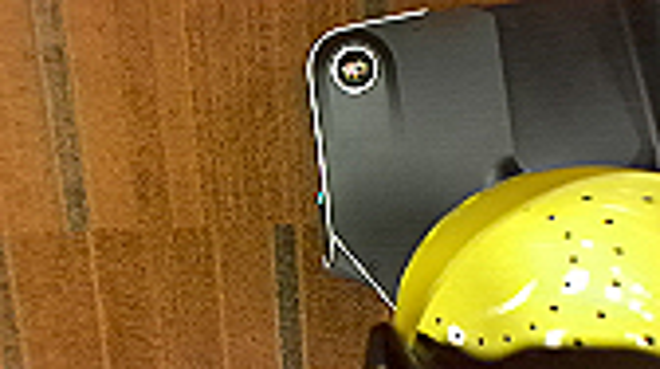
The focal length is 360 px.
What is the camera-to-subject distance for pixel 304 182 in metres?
0.707

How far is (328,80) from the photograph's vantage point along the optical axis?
0.412 meters

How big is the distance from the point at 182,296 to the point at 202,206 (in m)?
0.203

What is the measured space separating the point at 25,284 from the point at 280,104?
66.5 cm

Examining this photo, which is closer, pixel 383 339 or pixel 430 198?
pixel 383 339

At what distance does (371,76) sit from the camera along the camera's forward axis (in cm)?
40.8

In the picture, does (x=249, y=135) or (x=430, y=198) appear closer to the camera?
(x=430, y=198)

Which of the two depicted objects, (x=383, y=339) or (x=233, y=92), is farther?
(x=233, y=92)

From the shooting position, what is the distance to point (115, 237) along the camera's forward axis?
2.468 ft

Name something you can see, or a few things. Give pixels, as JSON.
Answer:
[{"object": "yellow bowl", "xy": [555, 261]}]

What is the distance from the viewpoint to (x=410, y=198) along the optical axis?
0.417 m

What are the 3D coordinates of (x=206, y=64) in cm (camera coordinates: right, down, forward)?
(-23.9, -23.2, 69.0)

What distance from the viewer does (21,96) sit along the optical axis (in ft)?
2.306

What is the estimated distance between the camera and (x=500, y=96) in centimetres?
41.0

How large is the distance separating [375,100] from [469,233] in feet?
1.006

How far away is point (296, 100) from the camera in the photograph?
684mm

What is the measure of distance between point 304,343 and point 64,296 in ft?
1.715

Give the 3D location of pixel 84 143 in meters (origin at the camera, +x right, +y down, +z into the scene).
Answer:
(-0.488, -0.083, 0.710)
